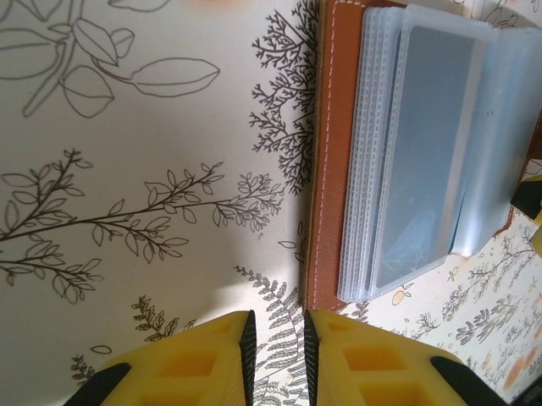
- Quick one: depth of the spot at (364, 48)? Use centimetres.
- The depth is 8.9 centimetres.
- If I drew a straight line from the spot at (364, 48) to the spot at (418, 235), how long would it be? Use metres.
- About 0.072 metres apart.
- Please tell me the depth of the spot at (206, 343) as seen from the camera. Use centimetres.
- Maybe 7.1 centimetres.
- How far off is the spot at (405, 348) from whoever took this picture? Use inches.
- Roughly 2.7 inches from the viewpoint.
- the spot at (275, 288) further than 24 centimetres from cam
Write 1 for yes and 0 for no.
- 0
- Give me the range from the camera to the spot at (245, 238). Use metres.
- Its depth is about 0.099 metres.
